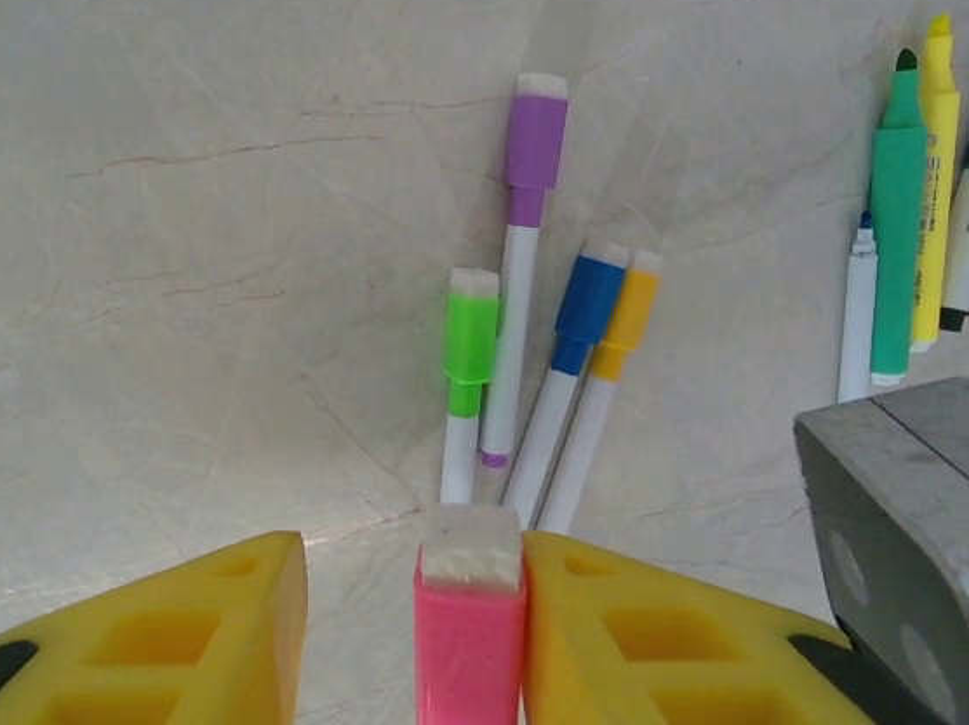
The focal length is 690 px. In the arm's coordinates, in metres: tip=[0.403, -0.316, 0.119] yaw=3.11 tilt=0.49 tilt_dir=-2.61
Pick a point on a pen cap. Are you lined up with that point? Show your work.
Pen cap: pixel (468, 621)
Where the gripper would land: (408, 568)
Offset right in the picture ≈ 0.001 m
Offset up in the picture ≈ 0.001 m
Picture right, in the arm's axes = (cos(yaw), sin(yaw)) = (cos(3.11), sin(3.11)) = (-1.000, 0.032)
Picture up, in the arm's axes = (-sin(yaw), cos(yaw)) = (-0.032, -1.000)
Move = offset right * picture right + offset up * picture up = 0.001 * (-1.000, 0.032) + 0.001 * (-0.032, -1.000) = (-0.001, -0.001) m
Goal = tip + move = (0.403, -0.316) + (-0.001, -0.001) = (0.402, -0.317) m
Length of the move = sqrt((-0.001)^2 + (-0.001)^2) = 0.001 m
Lined up (within 0.02 m)? 0.001 < 0.02, so yes
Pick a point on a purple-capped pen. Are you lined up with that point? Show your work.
Purple-capped pen: pixel (517, 265)
Where the gripper would land: (408, 568)
Offset right in the picture ≈ 0.072 m
Offset up in the picture ≈ 0.027 m
Picture right, in the arm's axes = (cos(yaw), sin(yaw)) = (cos(3.11), sin(3.11)) = (-1.000, 0.032)
Picture up, in the arm's axes = (-sin(yaw), cos(yaw)) = (-0.032, -1.000)
Move = offset right * picture right + offset up * picture up = 0.072 * (-1.000, 0.032) + 0.027 * (-0.032, -1.000) = (-0.073, -0.025) m
Goal = tip + move = (0.403, -0.316) + (-0.073, -0.025) = (0.330, -0.341) m
Length of the move = sqrt((-0.073)^2 + (-0.025)^2) = 0.077 m
Lined up (within 0.02 m)? 0.077 >= 0.02, so no
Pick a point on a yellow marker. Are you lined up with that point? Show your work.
Yellow marker: pixel (938, 169)
Where the gripper would land: (408, 568)
Offset right in the picture ≈ 0.245 m
Offset up in the picture ≈ 0.053 m
Picture right, in the arm's axes = (cos(yaw), sin(yaw)) = (cos(3.11), sin(3.11)) = (-1.000, 0.032)
Picture up, in the arm's axes = (-sin(yaw), cos(yaw)) = (-0.032, -1.000)
Move = offset right * picture right + offset up * picture up = 0.245 * (-1.000, 0.032) + 0.053 * (-0.032, -1.000) = (-0.247, -0.045) m
Goal = tip + move = (0.403, -0.316) + (-0.247, -0.045) = (0.156, -0.361) m
Length of the move = sqrt((-0.247)^2 + (-0.045)^2) = 0.251 m
Lined up (within 0.02 m)? 0.251 >= 0.02, so no
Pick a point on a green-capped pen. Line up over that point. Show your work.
Green-capped pen: pixel (465, 386)
Where the gripper would land: (408, 568)
Offset right in the picture ≈ 0.056 m
Offset up in the picture ≈ -0.006 m, after correcting for the viewing angle (in raw pixels, the point is above the landing spot)
Picture right, in the arm's axes = (cos(yaw), sin(yaw)) = (cos(3.11), sin(3.11)) = (-1.000, 0.032)
Picture up, in the arm's axes = (-sin(yaw), cos(yaw)) = (-0.032, -1.000)
Move = offset right * picture right + offset up * picture up = 0.056 * (-1.000, 0.032) + (-0.006) * (-0.032, -1.000) = (-0.056, 0.008) m
Goal = tip + move = (0.403, -0.316) + (-0.056, 0.008) = (0.347, -0.308) m
Length of the move = sqrt((-0.056)^2 + 0.008^2) = 0.057 m
Lined up before the move (within 0.02 m)? 0.057 >= 0.02, so no
